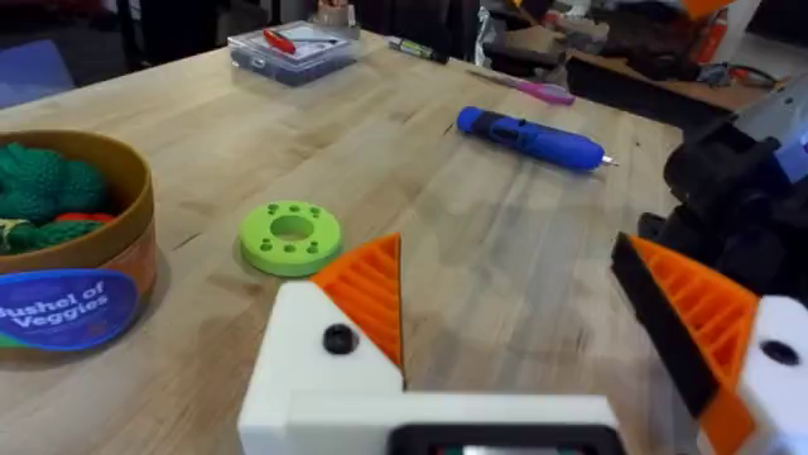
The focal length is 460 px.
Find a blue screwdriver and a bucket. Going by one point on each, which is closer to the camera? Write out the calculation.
Blue screwdriver: pixel (530, 137), depth: about 62.7 cm
Bucket: pixel (76, 253), depth: about 24.6 cm
Comparison: 24.6 < 62.7
Answer: bucket
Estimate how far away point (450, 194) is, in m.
0.534
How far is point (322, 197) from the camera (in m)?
0.483
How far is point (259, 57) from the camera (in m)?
0.699
